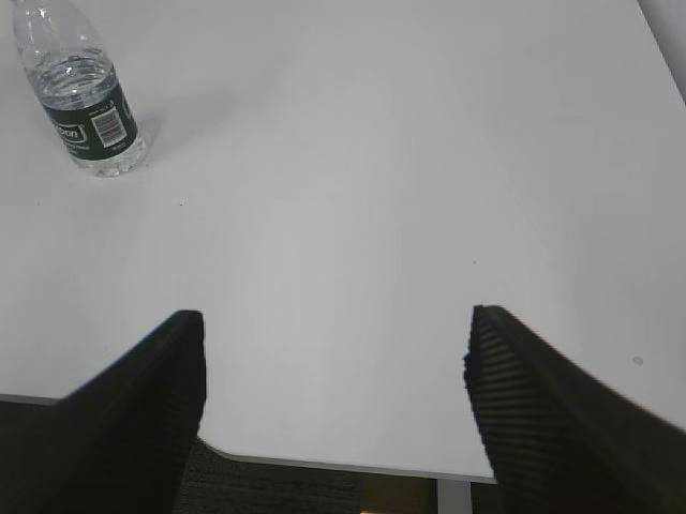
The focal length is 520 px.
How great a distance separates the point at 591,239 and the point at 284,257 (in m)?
0.245

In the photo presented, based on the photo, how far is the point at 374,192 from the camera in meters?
0.442

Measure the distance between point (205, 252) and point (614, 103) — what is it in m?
0.414

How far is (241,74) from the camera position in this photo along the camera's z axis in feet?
1.698

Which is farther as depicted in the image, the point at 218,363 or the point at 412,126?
the point at 412,126

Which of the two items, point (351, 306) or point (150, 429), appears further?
point (351, 306)

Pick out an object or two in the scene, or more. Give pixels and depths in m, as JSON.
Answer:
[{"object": "bottle", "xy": [89, 102], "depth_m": 0.379}]

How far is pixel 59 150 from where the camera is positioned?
1.475 ft

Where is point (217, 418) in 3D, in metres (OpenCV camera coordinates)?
(-0.081, 0.114, 0.332)

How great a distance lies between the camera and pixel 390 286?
391mm

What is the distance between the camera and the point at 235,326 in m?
0.368

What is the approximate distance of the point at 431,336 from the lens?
370mm

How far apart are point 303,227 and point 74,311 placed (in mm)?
173

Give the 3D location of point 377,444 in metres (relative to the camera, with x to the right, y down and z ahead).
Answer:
(0.020, 0.129, 0.327)

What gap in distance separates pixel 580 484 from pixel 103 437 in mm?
65

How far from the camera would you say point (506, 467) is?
0.101 m

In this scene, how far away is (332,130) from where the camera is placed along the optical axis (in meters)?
0.481

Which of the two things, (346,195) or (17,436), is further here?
(346,195)
